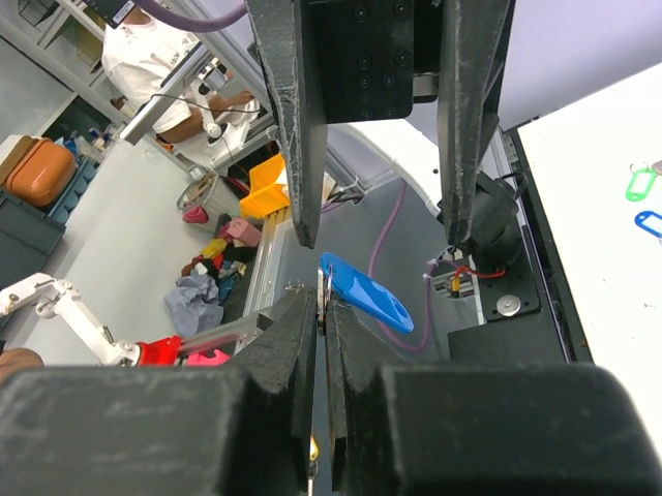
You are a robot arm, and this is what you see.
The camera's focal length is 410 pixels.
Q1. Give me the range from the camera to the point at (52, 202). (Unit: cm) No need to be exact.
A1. It's roughly 214 cm from the lens.

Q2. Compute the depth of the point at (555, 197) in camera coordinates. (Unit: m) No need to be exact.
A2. About 0.57 m from the camera.

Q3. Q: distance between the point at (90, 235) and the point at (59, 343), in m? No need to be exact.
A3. Just about 0.62 m.

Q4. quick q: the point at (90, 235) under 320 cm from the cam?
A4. yes

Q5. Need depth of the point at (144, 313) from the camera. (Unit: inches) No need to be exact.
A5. Around 92 in.

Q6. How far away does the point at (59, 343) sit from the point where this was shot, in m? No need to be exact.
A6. Maybe 1.93 m.

